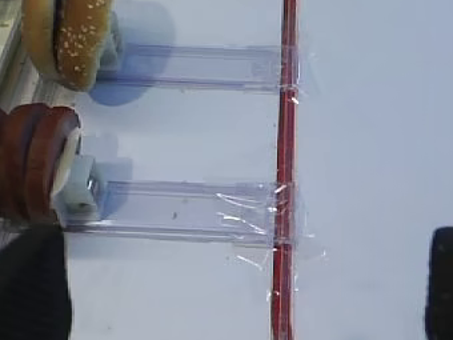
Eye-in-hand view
<question>What's the forward offset of the long red strip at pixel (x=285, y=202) from the fingertips along the tool axis in cm?</question>
<answer>24.6 cm.</answer>
<question>Before grasping the long red strip, should you move the gripper right?</question>
<answer>Yes.</answer>
